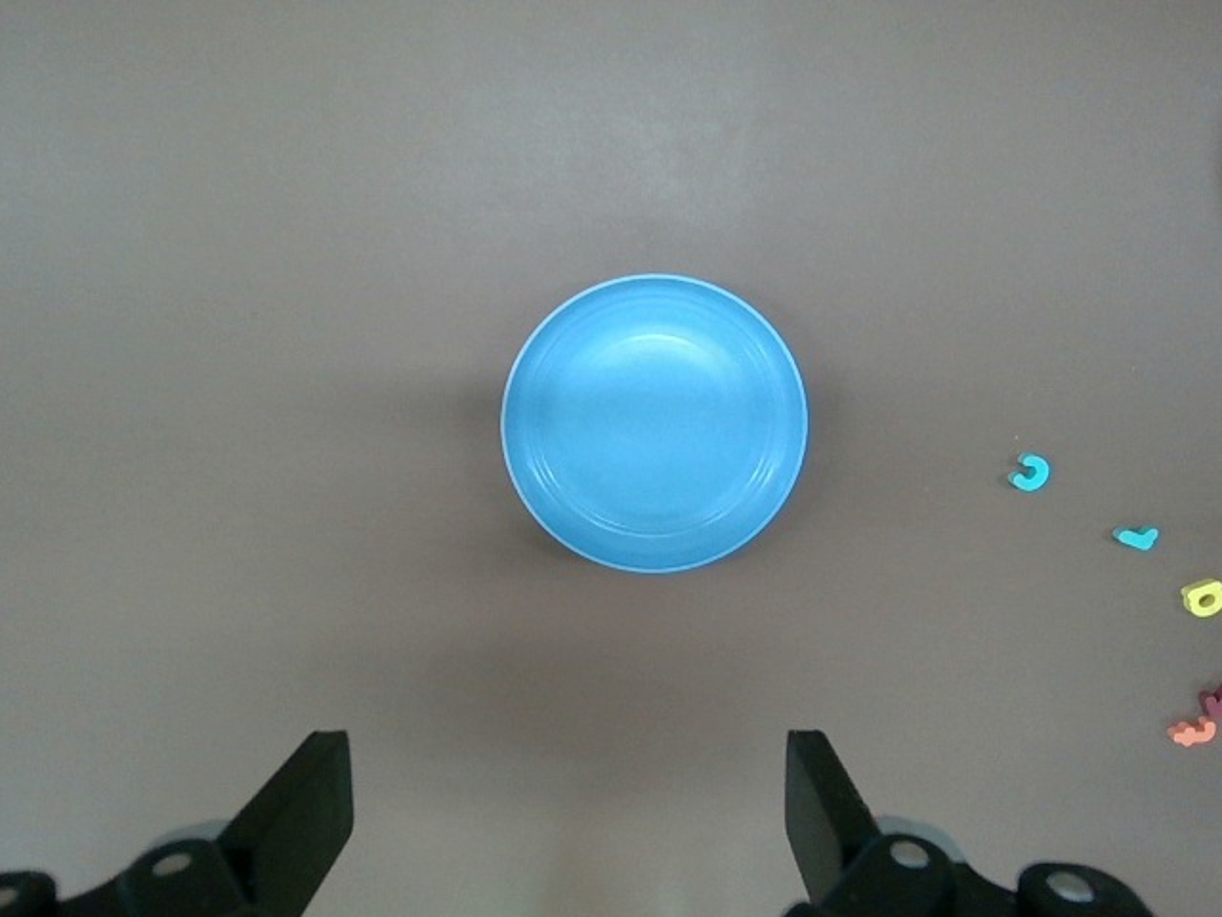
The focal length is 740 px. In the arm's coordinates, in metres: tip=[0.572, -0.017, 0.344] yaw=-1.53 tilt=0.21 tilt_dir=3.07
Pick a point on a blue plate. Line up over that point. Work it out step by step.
Blue plate: at (655, 405)
Going straight down, the gripper lands at: (612, 407)
Gap right in the image: about 0.029 m
Gap up in the image: about 0.001 m
Image right, in the arm's axes = (cos(yaw), sin(yaw)) = (cos(-1.53), sin(-1.53)) = (0.041, -0.999)
Image up, in the arm's axes = (-sin(yaw), cos(yaw)) = (0.999, 0.041)
Move = gap right * image right + gap up * image up = 0.029 * (0.041, -0.999) + 0.001 * (0.999, 0.041) = (0.002, -0.029) m
Target = tip + move = (0.572, -0.017) + (0.002, -0.029) = (0.574, -0.046) m
Length of the move = sqrt(0.002^2 + (-0.029)^2) = 0.029 m
Already lined up (within 0.02 m)? 0.029 >= 0.02, so no
